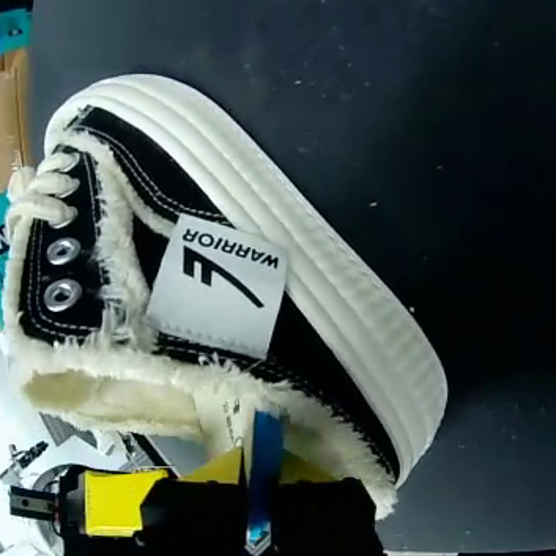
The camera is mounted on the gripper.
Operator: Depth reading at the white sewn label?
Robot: 9.1 centimeters
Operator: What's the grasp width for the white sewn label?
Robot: 3.5 centimeters
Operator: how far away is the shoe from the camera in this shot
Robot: 10.5 centimeters
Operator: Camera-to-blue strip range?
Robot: 9.4 centimeters
